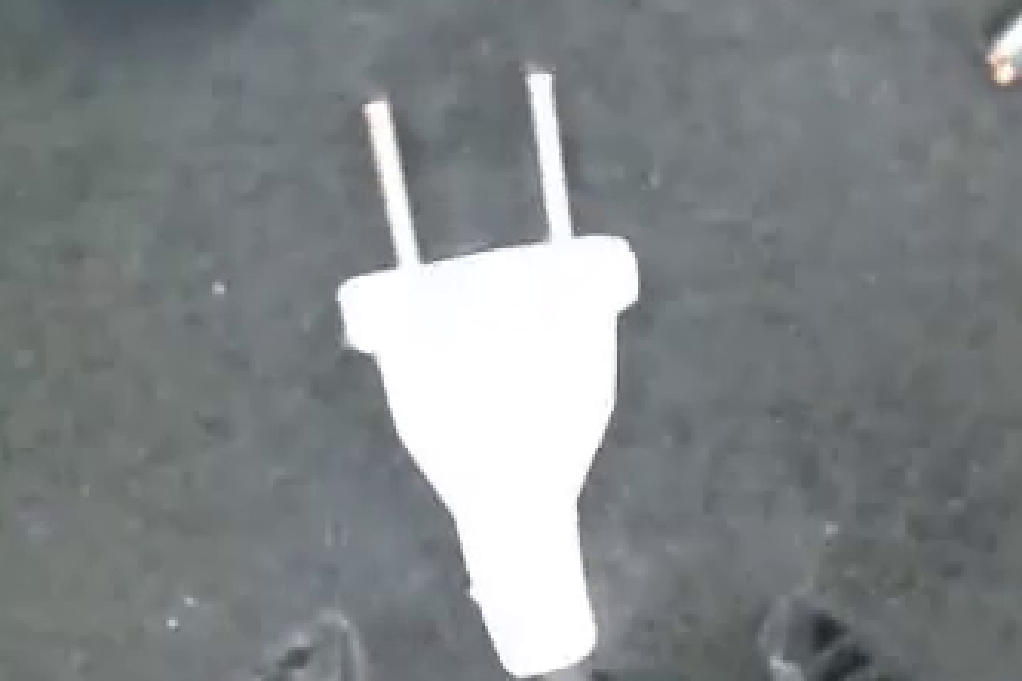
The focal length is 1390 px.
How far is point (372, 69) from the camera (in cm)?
11.5
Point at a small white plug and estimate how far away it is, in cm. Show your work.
Location: (489, 342)
Edges: (393, 420), (615, 317)
Size in the image = sqrt((615 - 393)**2 + (420 - 317)**2) = 245 px
Actual size ~ 2.1 cm
Distance = focal length * actual size / size in the image = 1390 * 2.1 / 245 = 11.9 cm
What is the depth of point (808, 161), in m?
0.124
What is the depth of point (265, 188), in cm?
11.7
